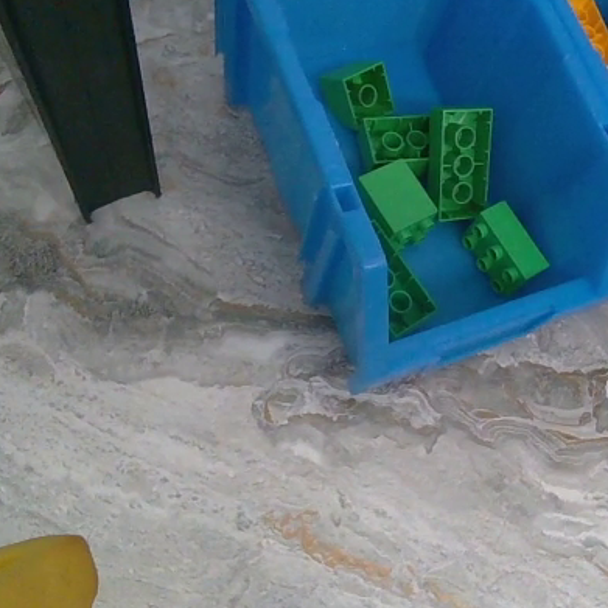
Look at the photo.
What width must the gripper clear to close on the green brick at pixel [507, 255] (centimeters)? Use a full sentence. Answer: The physical width of the green brick at pixel [507, 255] comes out to 3.6 centimetres.
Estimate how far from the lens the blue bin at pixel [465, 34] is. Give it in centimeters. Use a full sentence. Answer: The distance between the lens and the blue bin at pixel [465, 34] is 37.5 centimetres.
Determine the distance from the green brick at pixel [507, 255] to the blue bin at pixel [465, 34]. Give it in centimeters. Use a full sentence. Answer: The segment joining the green brick at pixel [507, 255] and the blue bin at pixel [465, 34] has a length of 14.3 centimetres.
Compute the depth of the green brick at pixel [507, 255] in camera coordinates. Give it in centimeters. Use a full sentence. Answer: The camera's distance to the green brick at pixel [507, 255] comes out to 35.4 centimetres.
